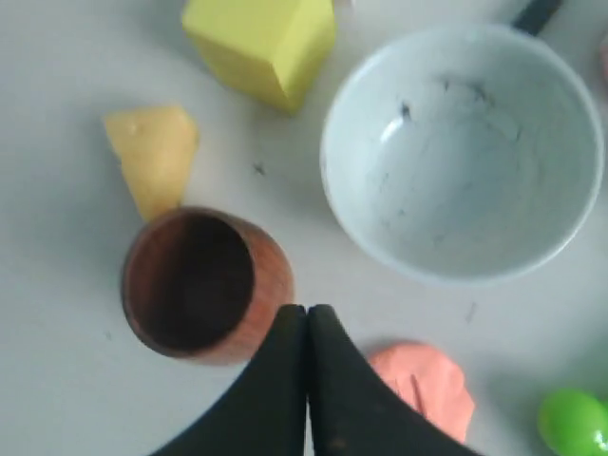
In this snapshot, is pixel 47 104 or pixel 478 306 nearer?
pixel 478 306

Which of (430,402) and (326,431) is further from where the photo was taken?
(430,402)

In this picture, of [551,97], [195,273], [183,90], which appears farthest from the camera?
[183,90]

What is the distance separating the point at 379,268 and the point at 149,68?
210 millimetres

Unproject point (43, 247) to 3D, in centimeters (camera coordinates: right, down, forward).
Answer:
(-17.4, 2.5, 31.8)

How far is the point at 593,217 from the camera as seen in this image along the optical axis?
25.5cm

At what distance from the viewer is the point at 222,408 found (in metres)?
0.072

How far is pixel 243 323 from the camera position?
0.199 metres

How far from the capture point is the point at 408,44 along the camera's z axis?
0.239m

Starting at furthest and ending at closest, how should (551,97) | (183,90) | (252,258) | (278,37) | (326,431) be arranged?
(183,90)
(278,37)
(551,97)
(252,258)
(326,431)

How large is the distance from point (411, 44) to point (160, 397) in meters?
0.244

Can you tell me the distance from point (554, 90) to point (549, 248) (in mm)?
77

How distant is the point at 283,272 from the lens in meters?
0.241

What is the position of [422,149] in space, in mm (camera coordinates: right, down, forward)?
(69, -35, 271)

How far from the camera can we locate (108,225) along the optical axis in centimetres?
31.2

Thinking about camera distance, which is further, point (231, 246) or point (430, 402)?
point (231, 246)

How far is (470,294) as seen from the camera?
0.258 meters

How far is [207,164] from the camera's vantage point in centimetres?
30.7

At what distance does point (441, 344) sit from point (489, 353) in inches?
0.97

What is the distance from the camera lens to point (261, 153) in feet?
0.986

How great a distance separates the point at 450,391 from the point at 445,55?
0.175 metres

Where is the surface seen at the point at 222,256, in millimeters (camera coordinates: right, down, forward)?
(-47, 27, 279)

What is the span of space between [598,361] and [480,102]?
0.147 meters
